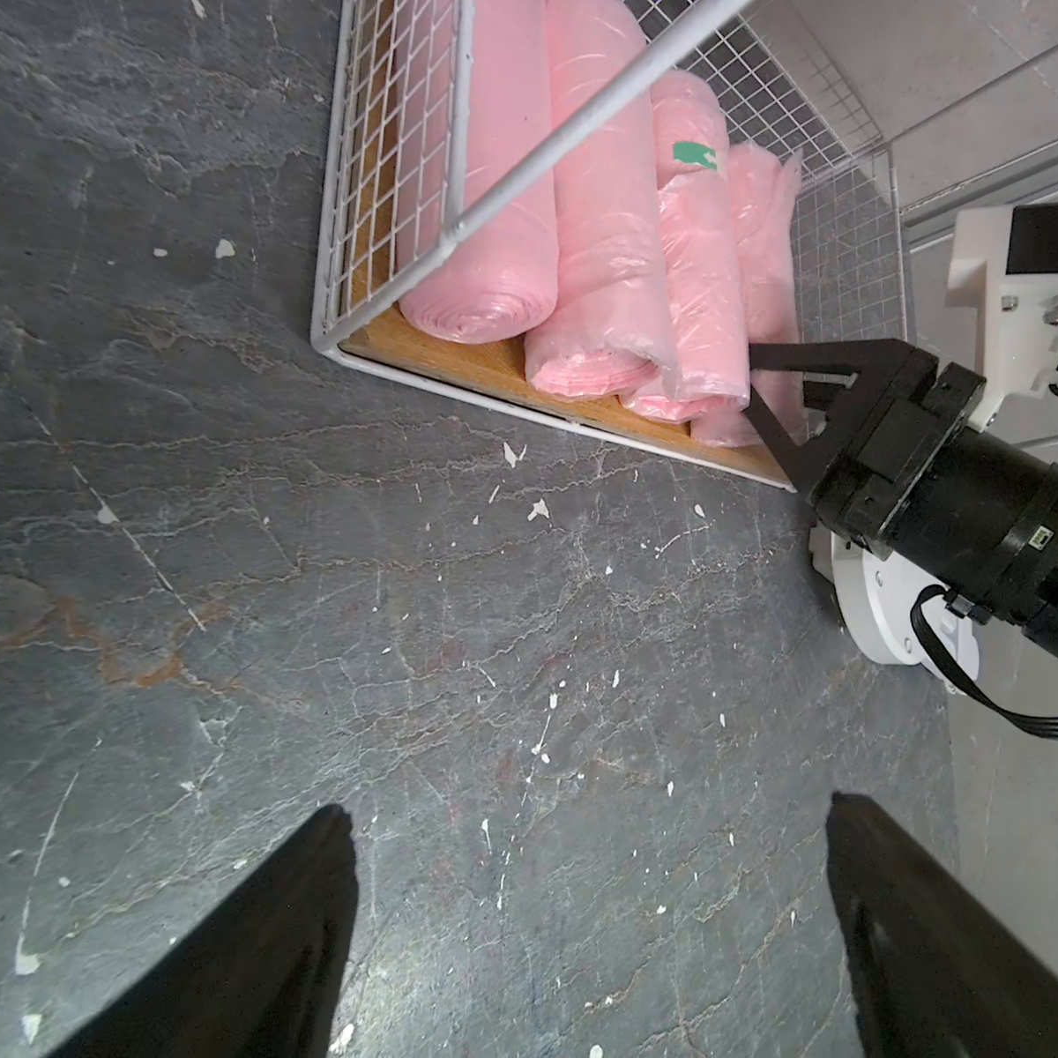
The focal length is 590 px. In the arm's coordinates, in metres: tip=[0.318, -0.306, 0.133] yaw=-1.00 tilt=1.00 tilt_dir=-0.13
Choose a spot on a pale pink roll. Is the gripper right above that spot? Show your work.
Pale pink roll: pixel (488, 295)
Going straight down, the gripper lands at: (316, 755)
Gap right in the picture ≈ 0.016 m
Gap up in the picture ≈ 0.125 m
Picture right, in the arm's axes = (cos(yaw), sin(yaw)) = (cos(-1.00), sin(-1.00)) = (0.540, -0.841)
Picture up, in the arm's axes = (-sin(yaw), cos(yaw)) = (0.841, 0.540)
Move = gap right × picture right + gap up × picture up = 0.016 × (0.540, -0.841) + 0.125 × (0.841, 0.540) = (0.114, 0.054) m
New position = tip + move = (0.318, -0.306) + (0.114, 0.054) = (0.432, -0.252) m
Length of the move = √(0.114² + 0.054²) = 0.126 m
Lined up (within 0.02 m)? 0.126 ≥ 0.02, so no
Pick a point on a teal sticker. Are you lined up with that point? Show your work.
Teal sticker: pixel (688, 152)
Going straight down, the gripper lands at: (316, 755)
Gap right in the picture ≈ 0.105 m
Gap up in the picture ≈ 0.220 m
Picture right, in the arm's axes = (cos(yaw), sin(yaw)) = (cos(-1.00), sin(-1.00)) = (0.540, -0.841)
Picture up, in the arm's axes = (-sin(yaw), cos(yaw)) = (0.841, 0.540)
Move = gap right × picture right + gap up × picture up = 0.105 × (0.540, -0.841) + 0.220 × (0.841, 0.540) = (0.242, 0.030) m
New position = tip + move = (0.318, -0.306) + (0.242, 0.030) = (0.560, -0.276) m
Length of the move = √(0.242² + 0.030²) = 0.244 m
Lined up (within 0.02 m)? 0.244 ≥ 0.02, so no
